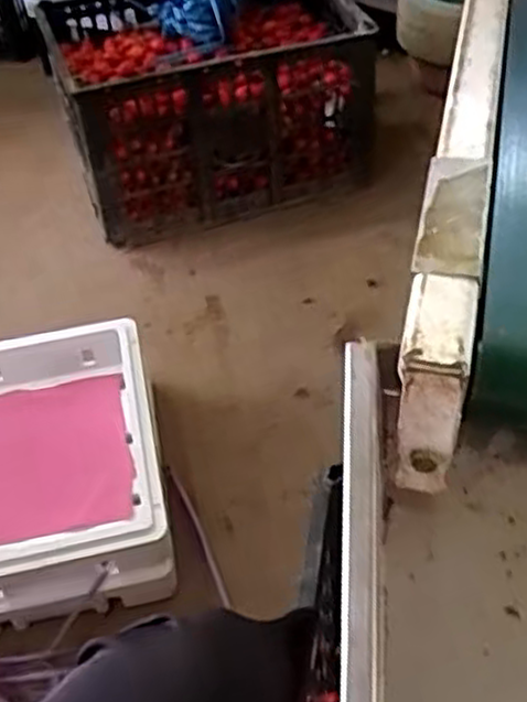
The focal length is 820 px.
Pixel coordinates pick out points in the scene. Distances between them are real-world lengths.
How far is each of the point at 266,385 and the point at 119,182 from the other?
40.6 cm

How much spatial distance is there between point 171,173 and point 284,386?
1.397 feet

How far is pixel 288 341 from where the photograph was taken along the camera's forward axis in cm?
119.7

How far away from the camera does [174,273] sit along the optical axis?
131.4 centimetres

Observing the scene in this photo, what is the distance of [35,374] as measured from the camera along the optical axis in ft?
3.55

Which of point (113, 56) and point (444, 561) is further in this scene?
point (113, 56)

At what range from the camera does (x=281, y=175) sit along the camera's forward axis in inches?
54.46

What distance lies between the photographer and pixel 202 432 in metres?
1.11

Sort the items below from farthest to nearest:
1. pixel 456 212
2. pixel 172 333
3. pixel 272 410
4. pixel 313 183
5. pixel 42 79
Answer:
pixel 42 79 > pixel 313 183 > pixel 172 333 > pixel 272 410 > pixel 456 212

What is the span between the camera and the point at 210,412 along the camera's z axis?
1142 millimetres

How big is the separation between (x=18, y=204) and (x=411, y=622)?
1.25 meters

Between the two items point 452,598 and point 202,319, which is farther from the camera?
point 202,319

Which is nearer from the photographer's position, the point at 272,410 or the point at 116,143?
the point at 272,410

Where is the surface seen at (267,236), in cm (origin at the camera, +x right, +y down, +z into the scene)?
(0.7, -19.2, 137.5)

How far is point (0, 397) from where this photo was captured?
104.4 centimetres

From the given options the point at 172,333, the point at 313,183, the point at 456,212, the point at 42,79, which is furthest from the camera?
the point at 42,79

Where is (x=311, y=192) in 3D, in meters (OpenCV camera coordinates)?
(0.083, -0.274, 1.416)

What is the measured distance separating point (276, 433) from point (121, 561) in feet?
0.91

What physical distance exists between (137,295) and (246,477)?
407 mm

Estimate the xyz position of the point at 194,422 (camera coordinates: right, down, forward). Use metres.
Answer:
(-0.094, 0.098, 1.133)

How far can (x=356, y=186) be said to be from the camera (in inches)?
56.38

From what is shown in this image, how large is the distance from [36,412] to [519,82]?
67.7cm

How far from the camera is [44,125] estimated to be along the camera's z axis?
1.55 m
